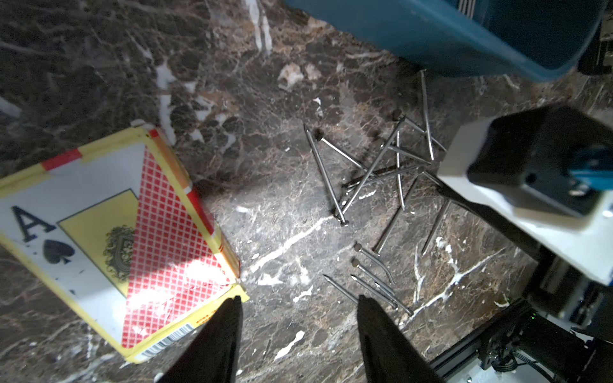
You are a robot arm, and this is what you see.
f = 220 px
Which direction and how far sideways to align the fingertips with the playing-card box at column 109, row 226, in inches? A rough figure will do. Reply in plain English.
3 in to the left to line up with the playing-card box.

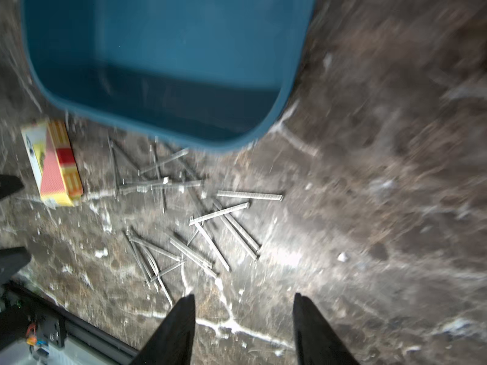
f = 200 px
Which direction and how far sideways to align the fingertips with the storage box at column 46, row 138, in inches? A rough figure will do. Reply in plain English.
10 in to the left to line up with the storage box.

